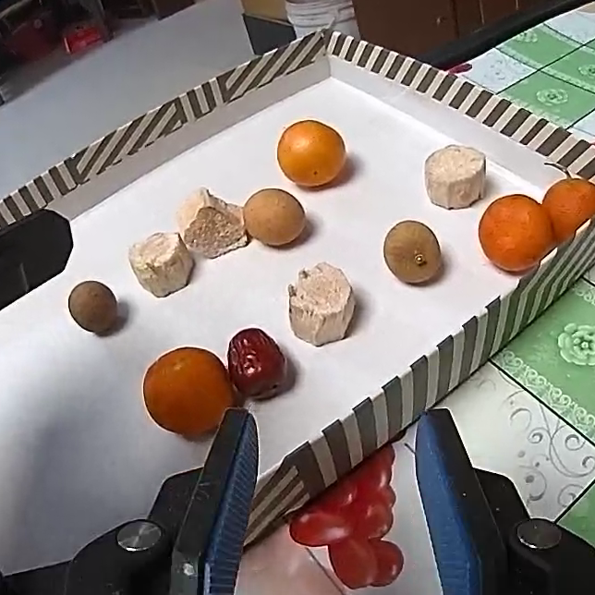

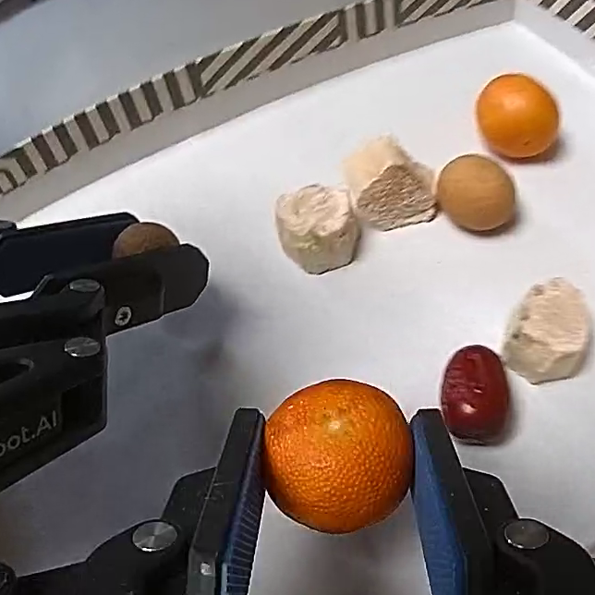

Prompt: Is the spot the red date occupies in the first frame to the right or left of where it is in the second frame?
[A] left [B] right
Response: A

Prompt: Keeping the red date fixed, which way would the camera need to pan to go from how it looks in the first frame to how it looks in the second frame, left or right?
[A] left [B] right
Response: A

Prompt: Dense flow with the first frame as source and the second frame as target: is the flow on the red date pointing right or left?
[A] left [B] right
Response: B

